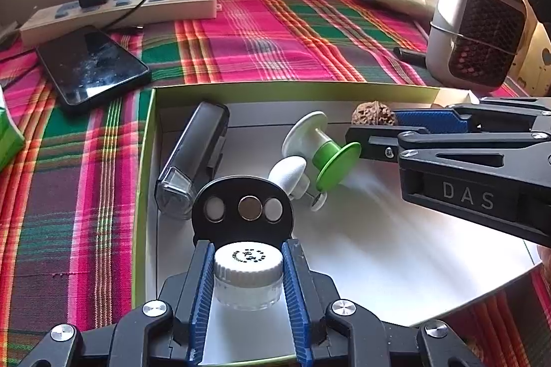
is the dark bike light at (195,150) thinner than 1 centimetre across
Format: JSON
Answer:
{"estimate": false}
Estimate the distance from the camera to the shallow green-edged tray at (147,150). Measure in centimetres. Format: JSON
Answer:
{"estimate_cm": 14.5}
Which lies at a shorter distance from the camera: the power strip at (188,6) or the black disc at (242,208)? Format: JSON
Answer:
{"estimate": "black disc"}
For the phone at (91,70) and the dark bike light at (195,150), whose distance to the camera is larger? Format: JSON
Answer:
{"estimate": "phone"}
